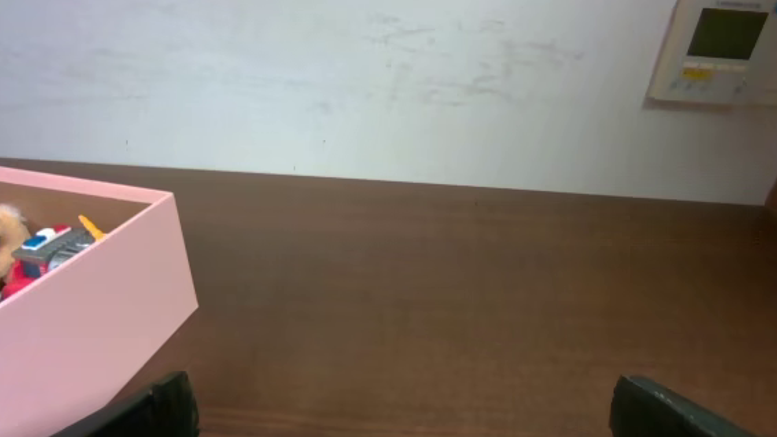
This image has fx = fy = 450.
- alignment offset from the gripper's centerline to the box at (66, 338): Left 18.8 centimeters, down 8.2 centimeters
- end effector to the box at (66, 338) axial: 12.1 centimeters
